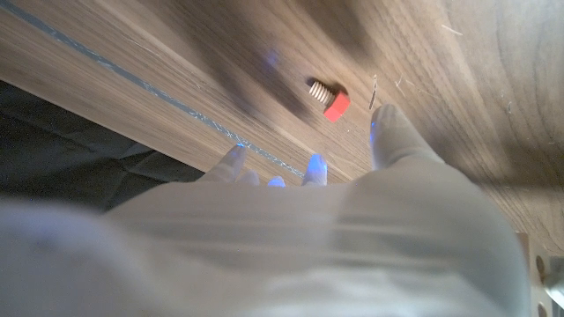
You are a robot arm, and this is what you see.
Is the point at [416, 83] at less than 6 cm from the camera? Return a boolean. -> False
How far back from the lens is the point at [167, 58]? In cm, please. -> Around 19.1 cm.
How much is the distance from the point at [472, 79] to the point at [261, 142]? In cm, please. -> Around 22.9 cm.
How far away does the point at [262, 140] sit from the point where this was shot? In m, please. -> Around 0.287 m.
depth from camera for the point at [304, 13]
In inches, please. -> Around 5.0 in.
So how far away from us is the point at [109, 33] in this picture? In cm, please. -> Around 18.1 cm.
